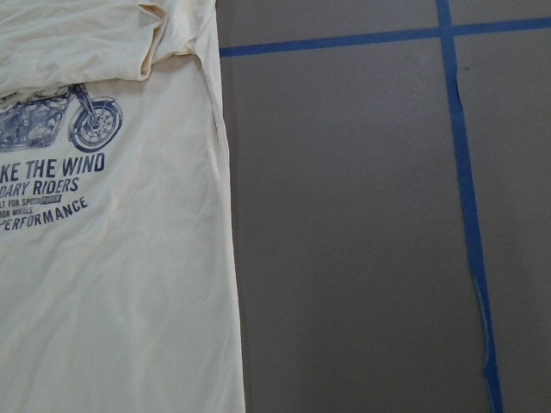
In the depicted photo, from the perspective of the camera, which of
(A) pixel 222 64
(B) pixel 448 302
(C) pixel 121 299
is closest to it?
(B) pixel 448 302

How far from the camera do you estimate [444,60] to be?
317mm

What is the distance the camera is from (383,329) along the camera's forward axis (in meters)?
0.26

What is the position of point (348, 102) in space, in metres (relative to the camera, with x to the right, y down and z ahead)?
(0.057, -0.082, 0.318)

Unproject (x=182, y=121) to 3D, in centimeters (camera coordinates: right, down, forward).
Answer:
(-7.9, -7.1, 33.8)

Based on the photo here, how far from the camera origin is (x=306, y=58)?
13.33 inches

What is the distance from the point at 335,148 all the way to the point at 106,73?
0.22 m

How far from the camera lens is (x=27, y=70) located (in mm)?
370

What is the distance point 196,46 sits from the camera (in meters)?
0.35

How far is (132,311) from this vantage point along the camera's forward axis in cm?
28.9

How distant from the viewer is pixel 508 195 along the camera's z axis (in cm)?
27.5

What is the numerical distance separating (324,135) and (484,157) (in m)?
0.12

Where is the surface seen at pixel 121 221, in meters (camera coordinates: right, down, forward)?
(-0.122, 0.013, 0.315)

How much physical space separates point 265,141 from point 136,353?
0.18m

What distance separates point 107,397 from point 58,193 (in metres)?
0.17

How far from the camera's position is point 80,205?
0.33 m

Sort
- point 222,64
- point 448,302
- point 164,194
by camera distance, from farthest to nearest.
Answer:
point 222,64 → point 164,194 → point 448,302

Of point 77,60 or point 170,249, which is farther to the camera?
point 77,60

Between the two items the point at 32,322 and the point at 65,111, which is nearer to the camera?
the point at 32,322

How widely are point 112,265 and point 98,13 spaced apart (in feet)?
0.84

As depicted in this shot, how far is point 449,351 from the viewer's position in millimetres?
250

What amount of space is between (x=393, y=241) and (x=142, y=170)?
205 mm

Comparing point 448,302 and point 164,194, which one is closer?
point 448,302
